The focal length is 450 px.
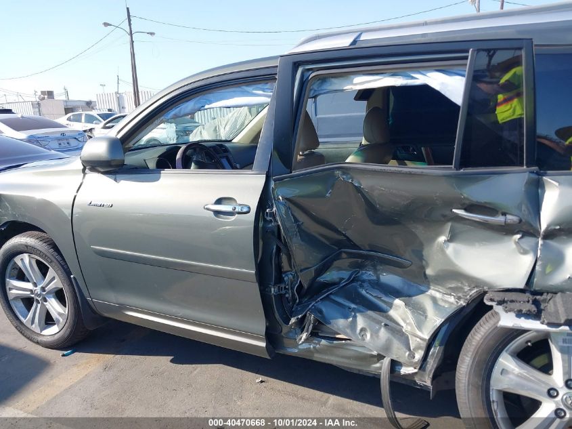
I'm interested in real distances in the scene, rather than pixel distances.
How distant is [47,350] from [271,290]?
2065mm

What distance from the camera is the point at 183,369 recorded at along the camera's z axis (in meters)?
2.98

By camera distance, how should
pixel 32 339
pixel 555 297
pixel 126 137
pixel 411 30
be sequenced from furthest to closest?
pixel 32 339, pixel 126 137, pixel 411 30, pixel 555 297

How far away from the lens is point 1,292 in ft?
11.0

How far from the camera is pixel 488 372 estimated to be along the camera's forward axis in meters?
1.95

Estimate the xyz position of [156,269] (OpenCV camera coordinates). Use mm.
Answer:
(-765, 324, 2637)

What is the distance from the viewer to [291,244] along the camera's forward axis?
2.28 meters

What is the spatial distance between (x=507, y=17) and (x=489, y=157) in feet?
2.48

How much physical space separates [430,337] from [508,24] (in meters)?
1.47

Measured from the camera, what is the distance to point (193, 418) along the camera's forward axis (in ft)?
8.23

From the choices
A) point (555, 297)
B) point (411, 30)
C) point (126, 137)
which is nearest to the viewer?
point (555, 297)

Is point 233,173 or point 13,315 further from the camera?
point 13,315

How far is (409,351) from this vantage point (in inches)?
83.4

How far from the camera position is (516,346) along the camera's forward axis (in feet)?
6.22

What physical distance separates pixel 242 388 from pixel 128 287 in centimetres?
95

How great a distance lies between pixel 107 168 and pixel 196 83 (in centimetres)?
78

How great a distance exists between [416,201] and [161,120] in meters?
1.73

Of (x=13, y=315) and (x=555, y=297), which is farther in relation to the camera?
(x=13, y=315)

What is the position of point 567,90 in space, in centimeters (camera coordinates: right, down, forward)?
(120, -53, 190)

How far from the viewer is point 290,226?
225cm

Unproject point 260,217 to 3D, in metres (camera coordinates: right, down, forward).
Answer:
(-0.13, 0.02, 2.28)

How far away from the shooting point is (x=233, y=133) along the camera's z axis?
181 inches
